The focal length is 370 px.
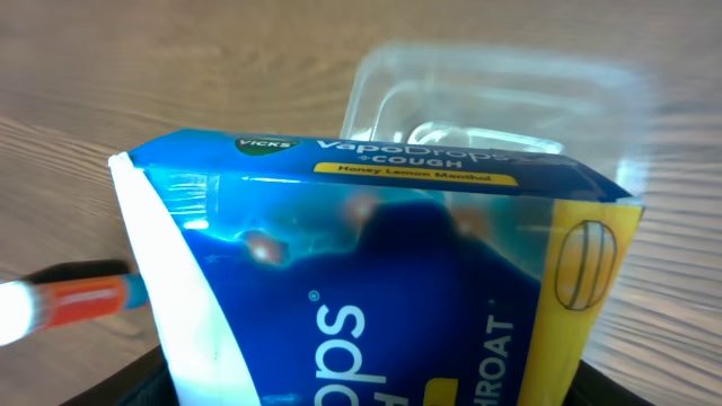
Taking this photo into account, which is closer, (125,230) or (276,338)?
(276,338)

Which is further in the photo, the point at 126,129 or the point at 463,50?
the point at 126,129

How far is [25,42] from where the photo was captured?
427 mm

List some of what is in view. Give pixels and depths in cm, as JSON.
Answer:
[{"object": "blue cough-drop bag", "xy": [372, 281], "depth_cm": 5.6}]

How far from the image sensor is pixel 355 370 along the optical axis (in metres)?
0.06

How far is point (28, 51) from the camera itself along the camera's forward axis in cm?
42.4

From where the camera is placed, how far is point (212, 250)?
57mm

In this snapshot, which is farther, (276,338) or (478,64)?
(478,64)

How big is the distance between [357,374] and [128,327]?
0.37m

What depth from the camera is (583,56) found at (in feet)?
0.79

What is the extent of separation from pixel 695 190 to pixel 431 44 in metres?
0.19

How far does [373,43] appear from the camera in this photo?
28.9cm

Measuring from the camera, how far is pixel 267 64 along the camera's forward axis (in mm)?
318

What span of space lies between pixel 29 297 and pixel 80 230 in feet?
0.56

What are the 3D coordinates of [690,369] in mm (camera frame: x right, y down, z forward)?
(192, 97, 210)

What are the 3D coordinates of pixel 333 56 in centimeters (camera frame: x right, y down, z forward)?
(-2.0, -11.8, 29.9)

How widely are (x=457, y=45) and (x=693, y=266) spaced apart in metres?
0.20

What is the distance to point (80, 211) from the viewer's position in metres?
0.37
